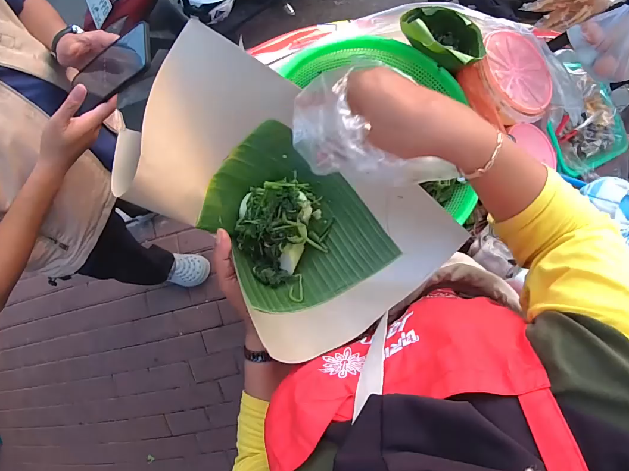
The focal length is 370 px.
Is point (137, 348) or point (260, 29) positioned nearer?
point (137, 348)

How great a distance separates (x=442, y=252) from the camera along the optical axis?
36.4 centimetres

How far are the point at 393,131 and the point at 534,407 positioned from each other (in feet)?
0.726

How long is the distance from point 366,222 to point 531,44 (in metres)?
0.506

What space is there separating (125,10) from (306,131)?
114.2 cm

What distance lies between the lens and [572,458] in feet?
0.422

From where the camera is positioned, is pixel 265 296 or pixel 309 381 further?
pixel 265 296

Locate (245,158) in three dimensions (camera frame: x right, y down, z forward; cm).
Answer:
(-7.8, -8.3, 39.6)

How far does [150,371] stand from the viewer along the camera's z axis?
1.344m

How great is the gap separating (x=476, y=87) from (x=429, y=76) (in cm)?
8.5

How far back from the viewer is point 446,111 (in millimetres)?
258

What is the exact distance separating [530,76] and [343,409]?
24.93 inches

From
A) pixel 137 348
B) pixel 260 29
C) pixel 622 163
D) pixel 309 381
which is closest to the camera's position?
pixel 309 381

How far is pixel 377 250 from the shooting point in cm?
39.1

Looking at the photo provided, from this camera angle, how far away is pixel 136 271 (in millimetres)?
984

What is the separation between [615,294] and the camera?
0.194m

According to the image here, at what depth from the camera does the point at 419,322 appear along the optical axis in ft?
0.967

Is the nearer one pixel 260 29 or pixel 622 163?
pixel 622 163

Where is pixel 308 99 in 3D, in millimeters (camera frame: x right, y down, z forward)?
(-9, -125, 326)

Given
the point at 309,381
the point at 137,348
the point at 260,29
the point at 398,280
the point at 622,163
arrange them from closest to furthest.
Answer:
the point at 309,381
the point at 398,280
the point at 622,163
the point at 137,348
the point at 260,29

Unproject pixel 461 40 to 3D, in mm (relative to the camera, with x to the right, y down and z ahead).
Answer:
(258, -369, 572)

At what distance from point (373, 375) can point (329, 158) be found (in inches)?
7.33

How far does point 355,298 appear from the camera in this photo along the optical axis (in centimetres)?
38.0
